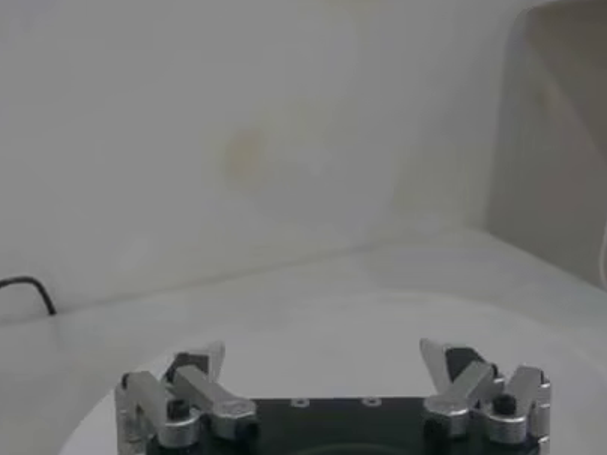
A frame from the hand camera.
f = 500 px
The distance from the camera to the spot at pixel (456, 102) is 600 millimeters.
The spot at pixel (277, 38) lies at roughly 544 millimeters from the camera.
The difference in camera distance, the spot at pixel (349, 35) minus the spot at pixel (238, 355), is 179 millimeters.
